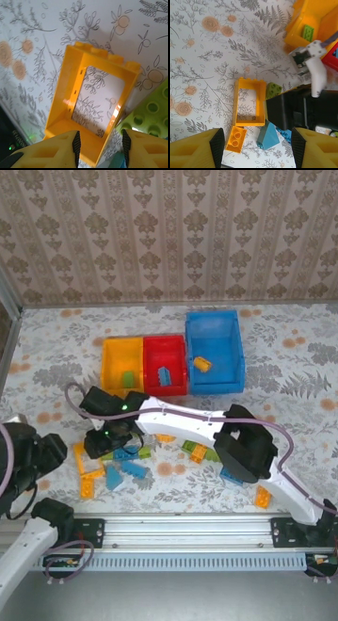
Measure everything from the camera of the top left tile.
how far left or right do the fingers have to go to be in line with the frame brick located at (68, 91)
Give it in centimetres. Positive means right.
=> -3.5
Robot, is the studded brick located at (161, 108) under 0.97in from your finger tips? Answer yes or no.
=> no
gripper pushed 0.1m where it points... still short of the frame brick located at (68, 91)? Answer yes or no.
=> no
